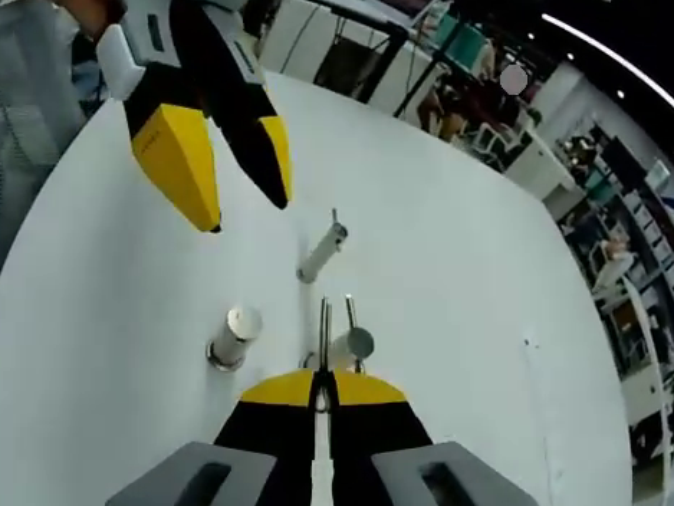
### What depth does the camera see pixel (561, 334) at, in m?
0.444 metres

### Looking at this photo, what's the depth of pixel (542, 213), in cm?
81.7 centimetres

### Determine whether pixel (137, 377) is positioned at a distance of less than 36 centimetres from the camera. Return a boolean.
true

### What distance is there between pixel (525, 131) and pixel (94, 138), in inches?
154.4 inches

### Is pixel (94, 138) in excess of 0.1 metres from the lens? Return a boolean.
true

